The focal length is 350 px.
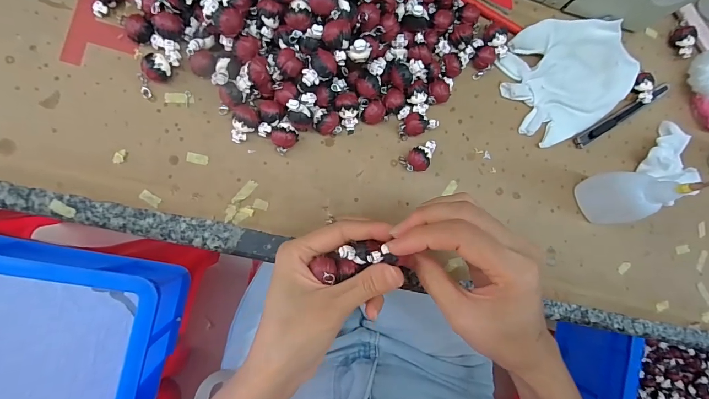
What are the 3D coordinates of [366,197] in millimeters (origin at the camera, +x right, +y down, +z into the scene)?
(11, -2, 297)

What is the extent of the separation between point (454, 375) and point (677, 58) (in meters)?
0.410

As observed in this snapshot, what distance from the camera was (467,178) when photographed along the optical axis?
0.310 metres

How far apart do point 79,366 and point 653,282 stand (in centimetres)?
70.0

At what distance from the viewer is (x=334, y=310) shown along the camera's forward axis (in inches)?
8.67

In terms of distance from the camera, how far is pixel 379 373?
1.196ft

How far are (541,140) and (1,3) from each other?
44.4cm

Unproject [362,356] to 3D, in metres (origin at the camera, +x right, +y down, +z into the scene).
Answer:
(0.009, 0.177, 0.395)

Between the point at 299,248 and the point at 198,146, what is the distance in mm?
124

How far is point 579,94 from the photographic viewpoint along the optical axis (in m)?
0.324

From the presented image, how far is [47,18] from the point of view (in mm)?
276

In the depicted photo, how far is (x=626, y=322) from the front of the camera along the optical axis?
0.330 meters

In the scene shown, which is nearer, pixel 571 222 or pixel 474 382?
pixel 571 222

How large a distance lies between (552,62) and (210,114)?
299 mm

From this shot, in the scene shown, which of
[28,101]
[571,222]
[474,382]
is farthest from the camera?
[474,382]

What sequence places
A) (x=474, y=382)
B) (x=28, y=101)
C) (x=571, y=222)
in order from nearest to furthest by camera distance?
(x=28, y=101)
(x=571, y=222)
(x=474, y=382)

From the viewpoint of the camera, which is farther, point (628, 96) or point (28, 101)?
point (628, 96)

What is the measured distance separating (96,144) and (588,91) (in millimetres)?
422

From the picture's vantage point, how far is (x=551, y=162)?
12.72 inches

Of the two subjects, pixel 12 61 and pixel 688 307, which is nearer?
pixel 12 61

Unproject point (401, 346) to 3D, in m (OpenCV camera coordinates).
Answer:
(0.054, 0.169, 0.401)

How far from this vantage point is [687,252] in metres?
0.331

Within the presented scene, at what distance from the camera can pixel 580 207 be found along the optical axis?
0.318 m
